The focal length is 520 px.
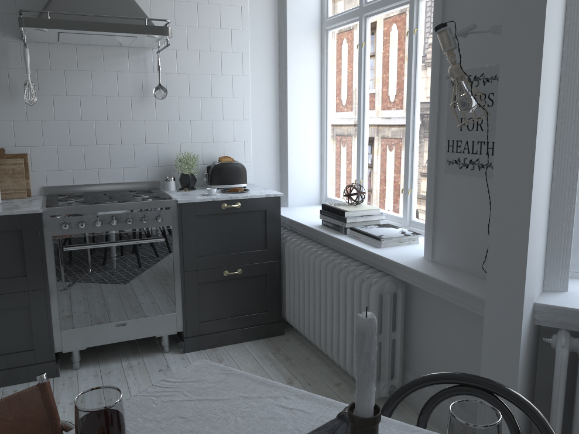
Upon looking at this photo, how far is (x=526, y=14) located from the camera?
167 centimetres

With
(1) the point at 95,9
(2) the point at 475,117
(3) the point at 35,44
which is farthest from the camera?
(3) the point at 35,44

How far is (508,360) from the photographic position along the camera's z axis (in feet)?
6.14

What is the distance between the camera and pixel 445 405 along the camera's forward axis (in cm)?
255

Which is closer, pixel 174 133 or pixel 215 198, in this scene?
pixel 215 198

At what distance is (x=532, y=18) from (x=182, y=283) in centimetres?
252

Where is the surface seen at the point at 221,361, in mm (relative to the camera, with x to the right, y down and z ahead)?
(-440, 931, 3343)

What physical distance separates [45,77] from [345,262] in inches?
90.6

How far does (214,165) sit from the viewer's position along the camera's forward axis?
3.80 m

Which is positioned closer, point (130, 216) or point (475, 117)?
point (475, 117)

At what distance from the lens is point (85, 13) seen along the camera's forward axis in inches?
116

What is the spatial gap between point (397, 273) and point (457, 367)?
522mm

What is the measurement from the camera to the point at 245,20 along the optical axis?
3900 millimetres

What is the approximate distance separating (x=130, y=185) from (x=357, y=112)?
5.61 feet

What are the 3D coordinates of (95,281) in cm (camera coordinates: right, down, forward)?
(-118, 39, 317)

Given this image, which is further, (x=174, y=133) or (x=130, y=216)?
(x=174, y=133)

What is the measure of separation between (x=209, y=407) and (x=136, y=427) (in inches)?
6.8

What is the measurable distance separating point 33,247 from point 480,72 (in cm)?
255

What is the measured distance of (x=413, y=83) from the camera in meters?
3.10

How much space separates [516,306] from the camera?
1.83 metres

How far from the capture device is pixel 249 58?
3.96m

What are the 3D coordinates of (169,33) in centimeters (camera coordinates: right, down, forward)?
(-73, -112, 316)

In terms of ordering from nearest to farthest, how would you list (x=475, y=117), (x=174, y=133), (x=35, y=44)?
(x=475, y=117) < (x=35, y=44) < (x=174, y=133)
